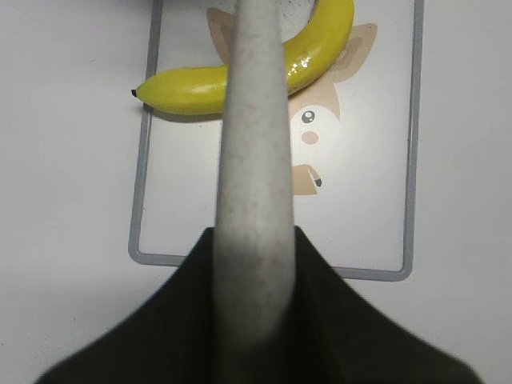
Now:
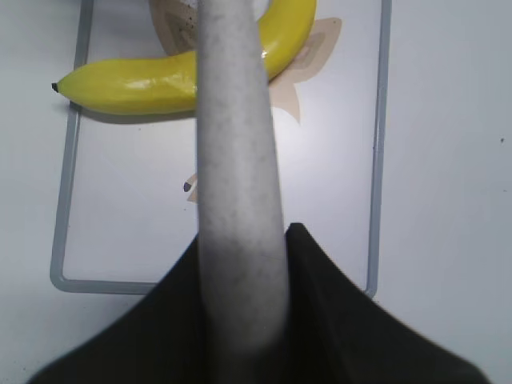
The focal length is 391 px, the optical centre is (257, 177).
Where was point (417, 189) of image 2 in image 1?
[449, 178]
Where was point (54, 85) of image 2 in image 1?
[133, 91]
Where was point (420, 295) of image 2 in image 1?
[452, 275]
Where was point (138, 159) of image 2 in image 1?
[199, 152]
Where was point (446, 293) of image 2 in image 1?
[478, 274]
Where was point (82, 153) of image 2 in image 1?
[154, 147]
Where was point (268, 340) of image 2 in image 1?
moved
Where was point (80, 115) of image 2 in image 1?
[151, 115]
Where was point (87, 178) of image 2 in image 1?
[158, 169]
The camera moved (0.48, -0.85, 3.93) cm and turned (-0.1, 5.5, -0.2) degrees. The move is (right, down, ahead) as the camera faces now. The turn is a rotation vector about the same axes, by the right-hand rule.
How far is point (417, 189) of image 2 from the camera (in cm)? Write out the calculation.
Match in image 1: (449, 178)
Lens distortion: small
With the camera's turn undone = (449, 178) rotated by (0.1, -5.5, 0.2) degrees = (404, 178)
Shift in x = 404 − 417 = -13 px
Pixels from centre = 404 − 257 = 147 px
Depth = (focal length × move right − pixels from centre × move ahead) / shift = (391 × 0.48 − 147 × 3.93) / (-13) = (187.68 − 577.71) / (-13) = -390.03 / (-13) = 30.0 cm
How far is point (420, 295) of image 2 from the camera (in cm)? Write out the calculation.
Match in image 1: (452, 275)
Lens distortion: small
With the camera's turn undone = (452, 275) rotated by (0.1, -5.5, 0.2) degrees = (407, 271)
Shift in y = 271 − 295 = -24 px
Pixels from centre = 271 − 177 = 94 px
Depth = (focal length × move down − pixels from centre × move ahead) / shift = (391 × (-0.85) − 94 × 3.93) / (-24) = (-332.35 − 369.42) / (-24) = -701.77 / (-24) = 29.2 cm
